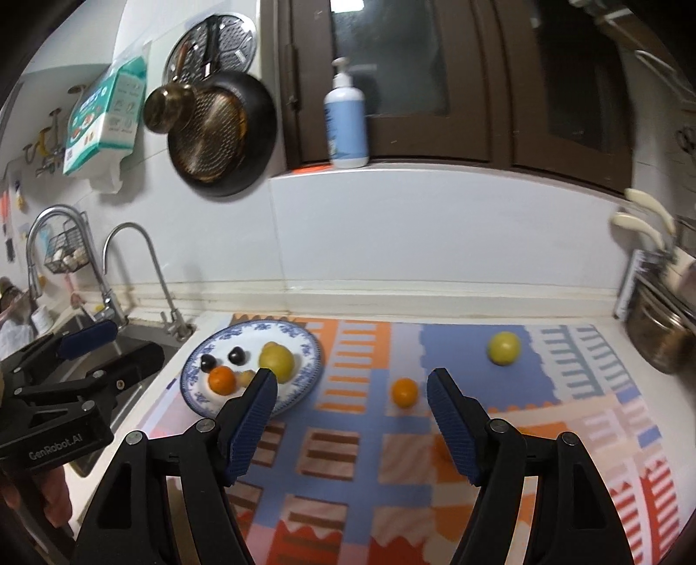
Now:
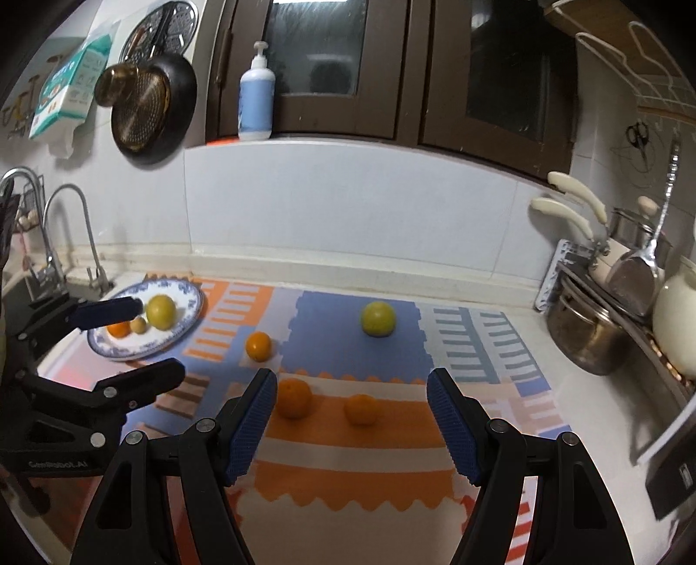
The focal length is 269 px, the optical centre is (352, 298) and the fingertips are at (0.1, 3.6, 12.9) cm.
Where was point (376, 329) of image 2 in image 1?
[506, 360]
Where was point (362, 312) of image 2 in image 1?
[489, 343]
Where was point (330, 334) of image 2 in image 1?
[463, 368]
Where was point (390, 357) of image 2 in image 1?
[519, 383]
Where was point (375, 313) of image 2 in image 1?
[503, 344]
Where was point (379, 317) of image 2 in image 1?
[507, 348]
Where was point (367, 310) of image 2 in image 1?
[494, 341]
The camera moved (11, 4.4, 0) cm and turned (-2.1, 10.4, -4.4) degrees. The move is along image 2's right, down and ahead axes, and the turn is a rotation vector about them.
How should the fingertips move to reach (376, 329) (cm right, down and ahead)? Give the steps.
Same point in image 1: (506, 360)
Lens distortion: too large to triangulate
Estimated depth ≈ 35.2 cm
Right of the camera = (x − centre x) × depth ÷ focal length = (376 − 352) × 35.2 ÷ 269 = 3.1 cm
Down from the camera = (y − centre y) × depth ÷ focal length = (329 − 298) × 35.2 ÷ 269 = 4.1 cm
Offset = (right, down, depth) − fingertips = (3.1, 4.1, 35.2) − (0.1, 3.6, 12.9) = (3.0, 0.5, 22.3) cm
Between the fingers? no
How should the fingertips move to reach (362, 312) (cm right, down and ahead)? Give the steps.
Same point in image 1: (489, 343)
Lens distortion: too large to triangulate
Estimated depth ≈ 36.5 cm
Right of the camera = (x − centre x) × depth ÷ focal length = (362 − 352) × 36.5 ÷ 269 = 1.4 cm
Down from the camera = (y − centre y) × depth ÷ focal length = (312 − 298) × 36.5 ÷ 269 = 1.9 cm
Offset = (right, down, depth) − fingertips = (1.4, 1.9, 36.5) − (0.1, 3.6, 12.9) = (1.3, -1.7, 23.6) cm
Between the fingers? no
